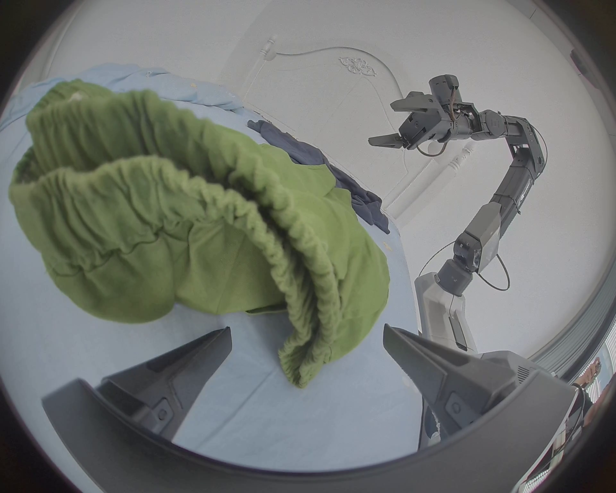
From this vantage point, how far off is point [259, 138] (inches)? 18.0
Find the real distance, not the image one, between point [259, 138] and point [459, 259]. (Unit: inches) 25.9
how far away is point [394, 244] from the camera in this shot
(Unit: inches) 19.5
